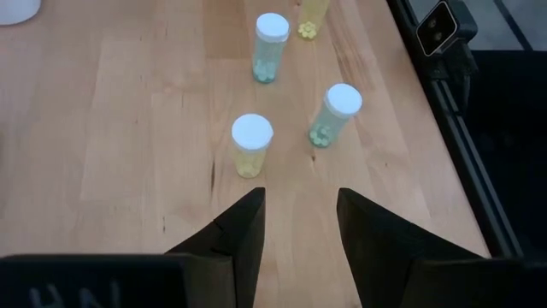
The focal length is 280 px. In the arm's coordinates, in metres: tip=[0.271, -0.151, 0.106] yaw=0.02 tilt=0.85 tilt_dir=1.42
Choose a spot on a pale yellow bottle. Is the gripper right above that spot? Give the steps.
Pale yellow bottle: pixel (252, 146)
Going straight down, the gripper lands at: (260, 252)
Offset right in the image ≈ -0.016 m
Offset up in the image ≈ 0.055 m
Image right, in the arm's axes = (cos(yaw), sin(yaw)) = (cos(0.02), sin(0.02)) = (1.000, 0.020)
Image up, in the arm's axes = (-sin(yaw), cos(yaw)) = (-0.020, 1.000)
Move = offset right × image right + offset up × image up = -0.016 × (1.000, 0.020) + 0.055 × (-0.020, 1.000) = (-0.017, 0.055) m
Goal = tip + move = (0.271, -0.151) + (-0.017, 0.055) = (0.254, -0.096) m
Distance to move = √((-0.017)² + 0.055²) = 0.058 m
Lined up (within 0.02 m)? 0.058 ≥ 0.02, so no
